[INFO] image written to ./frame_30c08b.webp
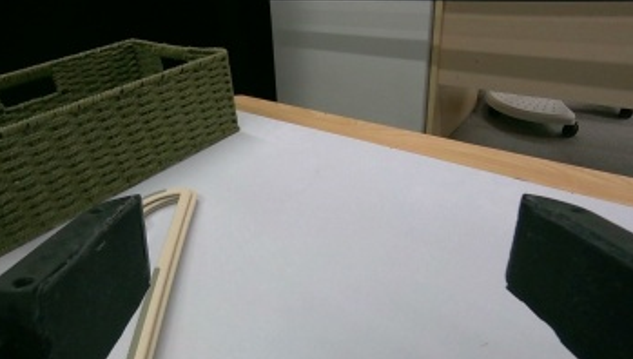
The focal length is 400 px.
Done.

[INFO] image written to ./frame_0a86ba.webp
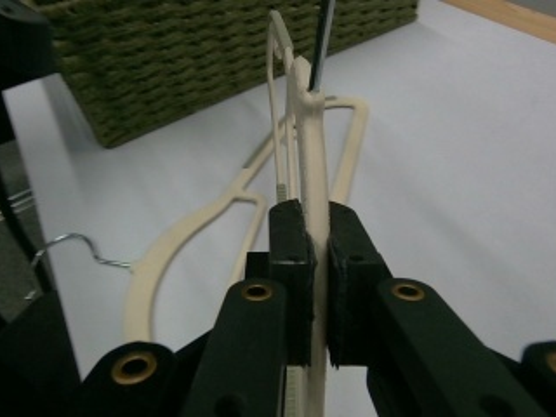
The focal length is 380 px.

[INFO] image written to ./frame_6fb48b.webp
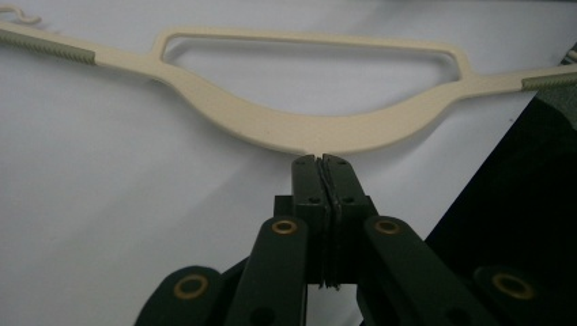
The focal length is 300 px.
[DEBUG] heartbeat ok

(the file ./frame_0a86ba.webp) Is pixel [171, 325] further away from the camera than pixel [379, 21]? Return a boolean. false
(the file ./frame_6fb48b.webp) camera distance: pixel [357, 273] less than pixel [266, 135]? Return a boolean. true
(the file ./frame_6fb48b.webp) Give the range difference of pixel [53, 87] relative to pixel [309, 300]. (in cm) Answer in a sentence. That's about 3.6 cm.
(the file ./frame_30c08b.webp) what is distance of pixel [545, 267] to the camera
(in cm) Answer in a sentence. The camera is 8.6 cm from pixel [545, 267].
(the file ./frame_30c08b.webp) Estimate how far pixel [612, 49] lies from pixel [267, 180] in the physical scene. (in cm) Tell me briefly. 121.2 cm
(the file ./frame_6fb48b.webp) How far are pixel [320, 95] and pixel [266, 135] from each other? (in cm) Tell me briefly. About 4.8 cm apart.
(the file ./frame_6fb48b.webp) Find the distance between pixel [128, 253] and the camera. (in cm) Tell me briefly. Around 11.6 cm.
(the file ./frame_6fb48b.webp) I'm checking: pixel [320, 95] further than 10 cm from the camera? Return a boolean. true
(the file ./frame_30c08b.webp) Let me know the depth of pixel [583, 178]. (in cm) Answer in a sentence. I'd estimate 45.5 cm.
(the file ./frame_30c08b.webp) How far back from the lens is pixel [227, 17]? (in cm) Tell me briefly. Looks like 136.2 cm.
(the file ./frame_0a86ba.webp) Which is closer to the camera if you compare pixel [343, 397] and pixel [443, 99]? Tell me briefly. Pixel [343, 397], by the look of it.
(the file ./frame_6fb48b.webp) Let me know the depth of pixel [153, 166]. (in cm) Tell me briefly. Looks like 12.9 cm.
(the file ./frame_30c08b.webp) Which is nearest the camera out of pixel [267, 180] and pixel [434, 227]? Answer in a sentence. Pixel [434, 227] sits closer.
